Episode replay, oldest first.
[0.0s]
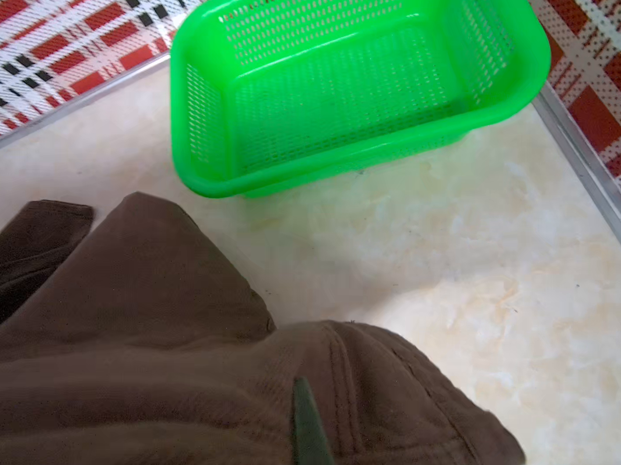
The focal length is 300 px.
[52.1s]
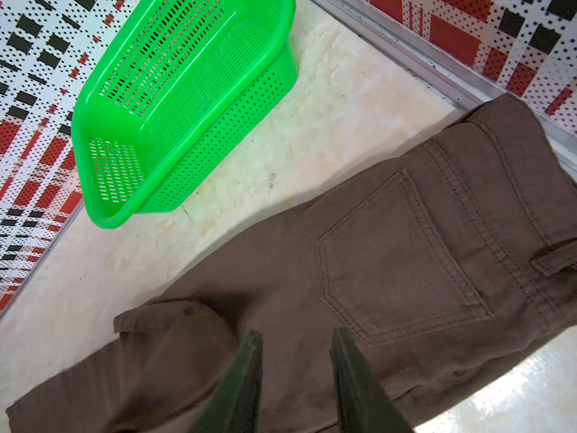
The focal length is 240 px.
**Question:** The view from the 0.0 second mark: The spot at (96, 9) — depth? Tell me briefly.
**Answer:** It's 0.450 m away.

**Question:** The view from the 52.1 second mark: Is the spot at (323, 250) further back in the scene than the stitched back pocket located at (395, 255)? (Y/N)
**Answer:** Y.

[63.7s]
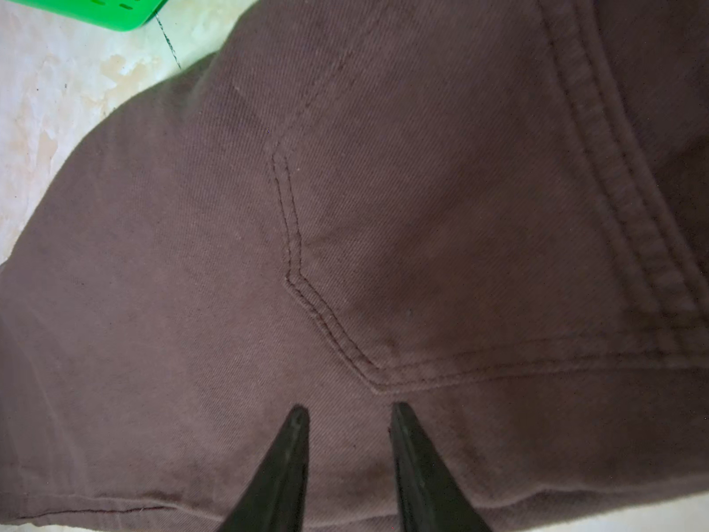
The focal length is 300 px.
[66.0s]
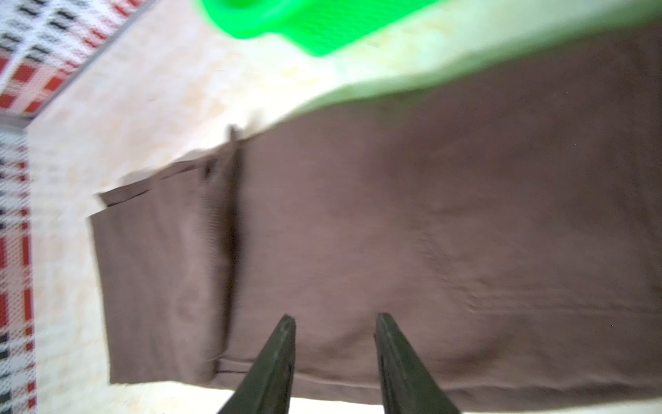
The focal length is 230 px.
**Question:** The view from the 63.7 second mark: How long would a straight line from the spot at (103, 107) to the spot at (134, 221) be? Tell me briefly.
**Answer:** The distance is about 0.115 m.

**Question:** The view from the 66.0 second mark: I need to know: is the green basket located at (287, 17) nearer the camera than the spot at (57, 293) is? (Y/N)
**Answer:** Y.

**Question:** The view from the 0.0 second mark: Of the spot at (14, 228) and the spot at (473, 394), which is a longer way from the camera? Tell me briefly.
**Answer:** Looks like the spot at (14, 228).

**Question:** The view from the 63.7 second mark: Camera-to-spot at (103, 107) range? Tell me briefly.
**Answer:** 0.210 m.

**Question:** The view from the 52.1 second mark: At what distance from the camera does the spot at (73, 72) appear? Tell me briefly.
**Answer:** The camera is 0.434 m from the spot at (73, 72).

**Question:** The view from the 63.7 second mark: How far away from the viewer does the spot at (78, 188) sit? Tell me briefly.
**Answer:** Its depth is about 0.168 m.

